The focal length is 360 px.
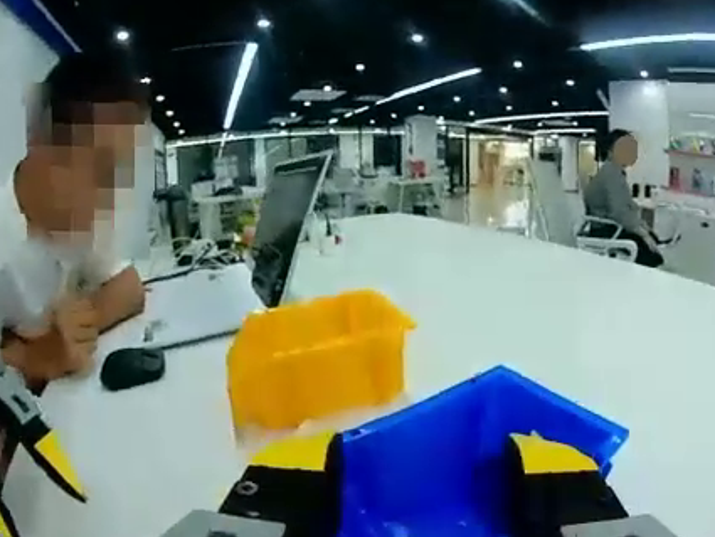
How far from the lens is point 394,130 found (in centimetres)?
535.2

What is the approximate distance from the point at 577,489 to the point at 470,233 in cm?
110.0

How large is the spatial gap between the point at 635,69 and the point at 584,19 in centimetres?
158.2

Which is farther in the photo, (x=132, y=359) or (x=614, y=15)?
(x=614, y=15)

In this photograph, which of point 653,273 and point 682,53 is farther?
point 682,53

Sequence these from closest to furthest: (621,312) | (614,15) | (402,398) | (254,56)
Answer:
(402,398) < (621,312) < (614,15) < (254,56)

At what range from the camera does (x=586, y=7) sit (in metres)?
2.105

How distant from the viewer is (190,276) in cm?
77.0

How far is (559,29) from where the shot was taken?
8.765ft

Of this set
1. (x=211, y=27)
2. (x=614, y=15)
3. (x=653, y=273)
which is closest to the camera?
(x=653, y=273)

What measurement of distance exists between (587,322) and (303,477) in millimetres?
499

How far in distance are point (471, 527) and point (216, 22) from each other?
13.611ft

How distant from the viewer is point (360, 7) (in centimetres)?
282.3

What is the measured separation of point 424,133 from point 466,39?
177.5cm

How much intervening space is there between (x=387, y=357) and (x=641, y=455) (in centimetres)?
24.8

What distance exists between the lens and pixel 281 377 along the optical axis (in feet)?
0.940

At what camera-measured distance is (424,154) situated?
507.5cm

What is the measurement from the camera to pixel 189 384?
1.233 ft

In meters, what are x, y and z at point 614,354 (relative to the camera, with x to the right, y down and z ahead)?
(0.310, 0.108, 0.343)

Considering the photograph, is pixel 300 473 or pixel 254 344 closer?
pixel 300 473

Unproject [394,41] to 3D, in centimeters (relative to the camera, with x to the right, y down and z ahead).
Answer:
(32.2, -267.6, 356.2)

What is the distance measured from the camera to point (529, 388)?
0.205 metres

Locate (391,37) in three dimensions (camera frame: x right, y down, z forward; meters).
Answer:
(0.273, -2.659, 3.474)
